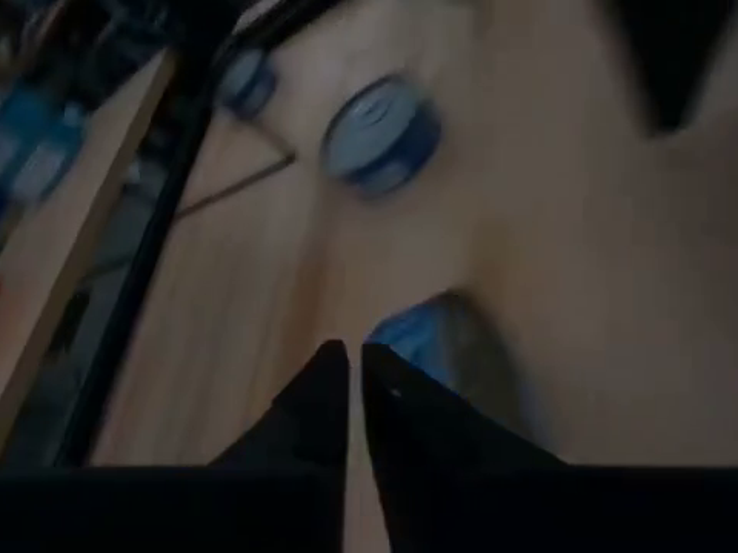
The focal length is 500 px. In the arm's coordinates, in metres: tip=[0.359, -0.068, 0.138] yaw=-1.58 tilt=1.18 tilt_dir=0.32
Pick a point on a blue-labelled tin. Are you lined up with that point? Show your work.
Blue-labelled tin: at (380, 143)
Going straight down, the gripper lands at: (562, 516)
Gap right in the picture ≈ -0.032 m
Gap up in the picture ≈ 0.233 m
Picture right, in the arm's axes = (cos(yaw), sin(yaw)) = (cos(-1.58), sin(-1.58)) = (-0.009, -1.000)
Picture up, in the arm's axes = (-sin(yaw), cos(yaw)) = (1.000, -0.009)
Move = gap right · picture right + gap up · picture up = -0.032 · (-0.009, -1.000) + 0.233 · (1.000, -0.009) = (0.233, 0.030) m
Target = tip + move = (0.359, -0.068) + (0.233, 0.030) = (0.592, -0.038) m
Length of the move = √(0.233² + 0.030²) = 0.235 m
Lined up (within 0.02 m)? 0.235 ≥ 0.02, so no
